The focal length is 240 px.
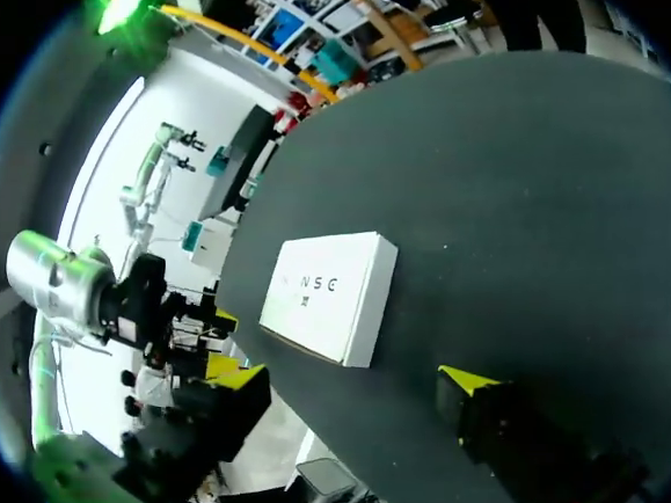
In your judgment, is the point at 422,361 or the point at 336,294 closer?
the point at 422,361

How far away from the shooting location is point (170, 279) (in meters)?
2.570

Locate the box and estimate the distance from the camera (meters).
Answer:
(328,294), 0.283 meters

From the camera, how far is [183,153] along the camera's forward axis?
2.492 m

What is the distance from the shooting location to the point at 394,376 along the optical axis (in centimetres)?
22.3

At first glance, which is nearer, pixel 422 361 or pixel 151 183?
pixel 422 361

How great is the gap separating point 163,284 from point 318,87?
99.0 cm

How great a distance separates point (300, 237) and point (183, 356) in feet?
0.996

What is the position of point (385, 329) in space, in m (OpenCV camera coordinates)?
(0.055, 0.086, 0.255)

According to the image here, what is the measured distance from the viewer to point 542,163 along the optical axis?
0.178 meters

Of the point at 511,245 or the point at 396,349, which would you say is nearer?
the point at 511,245

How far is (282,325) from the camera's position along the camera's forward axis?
331 millimetres

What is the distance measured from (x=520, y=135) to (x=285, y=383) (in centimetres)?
48.4

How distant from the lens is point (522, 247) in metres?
0.177

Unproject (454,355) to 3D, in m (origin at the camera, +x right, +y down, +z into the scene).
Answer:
(0.109, 0.093, 0.188)

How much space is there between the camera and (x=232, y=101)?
108.23 inches

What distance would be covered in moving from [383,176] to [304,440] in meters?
1.496

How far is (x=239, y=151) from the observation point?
1280 mm
